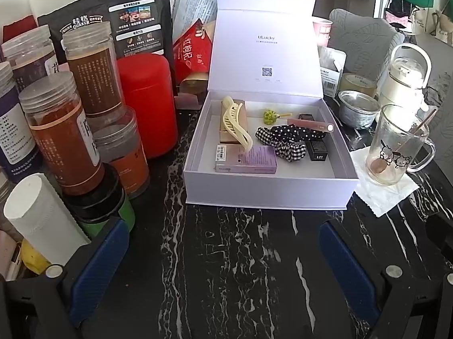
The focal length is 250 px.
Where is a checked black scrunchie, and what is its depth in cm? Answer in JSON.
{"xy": [286, 138], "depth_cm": 38.0}
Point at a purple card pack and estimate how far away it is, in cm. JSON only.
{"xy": [232, 159], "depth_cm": 36.2}
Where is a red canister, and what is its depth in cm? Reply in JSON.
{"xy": [145, 76], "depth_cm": 31.4}
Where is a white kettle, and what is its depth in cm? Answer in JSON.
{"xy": [406, 80], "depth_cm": 36.7}
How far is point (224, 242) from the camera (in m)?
0.277
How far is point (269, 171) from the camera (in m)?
0.357
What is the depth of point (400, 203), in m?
0.304
